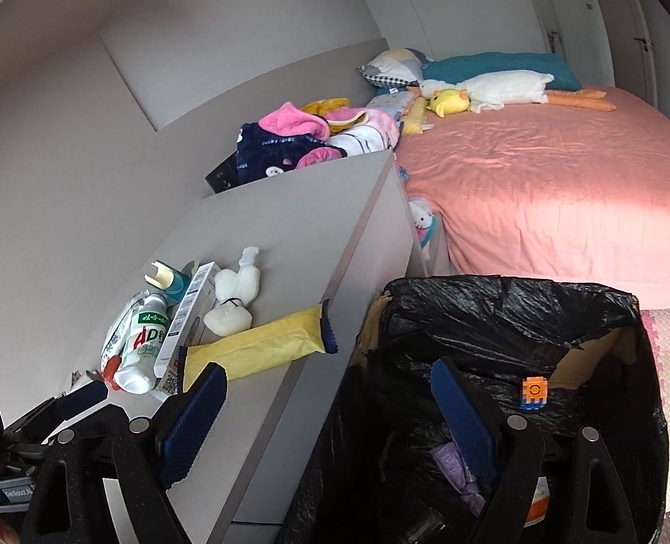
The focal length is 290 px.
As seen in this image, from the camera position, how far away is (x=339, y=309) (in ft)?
0.90

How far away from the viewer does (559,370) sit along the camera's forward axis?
0.992 ft

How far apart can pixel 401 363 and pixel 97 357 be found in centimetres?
49.1

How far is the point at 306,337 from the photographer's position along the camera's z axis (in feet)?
0.65

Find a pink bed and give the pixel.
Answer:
(542, 182)

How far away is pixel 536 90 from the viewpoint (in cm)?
97.4

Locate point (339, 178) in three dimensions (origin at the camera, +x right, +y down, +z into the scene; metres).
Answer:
(0.008, -0.136, 0.406)

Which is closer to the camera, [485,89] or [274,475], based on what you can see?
[274,475]

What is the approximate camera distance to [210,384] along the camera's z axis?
0.304 ft

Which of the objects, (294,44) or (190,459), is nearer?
(190,459)

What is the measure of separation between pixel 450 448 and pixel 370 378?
180 millimetres

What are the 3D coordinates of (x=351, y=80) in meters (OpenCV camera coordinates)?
(0.099, -1.110, 1.409)

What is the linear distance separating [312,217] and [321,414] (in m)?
0.23

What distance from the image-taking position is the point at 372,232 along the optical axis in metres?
0.34

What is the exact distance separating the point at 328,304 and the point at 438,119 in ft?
4.29

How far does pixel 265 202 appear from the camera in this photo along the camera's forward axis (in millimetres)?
457

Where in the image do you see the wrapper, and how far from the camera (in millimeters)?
[253,345], 208 millimeters

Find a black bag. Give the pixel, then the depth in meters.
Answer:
(494,314), 0.292 meters

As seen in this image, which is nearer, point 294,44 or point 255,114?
point 255,114

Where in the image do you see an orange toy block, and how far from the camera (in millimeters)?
(534, 392), 311 millimeters

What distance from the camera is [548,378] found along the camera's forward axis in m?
0.33
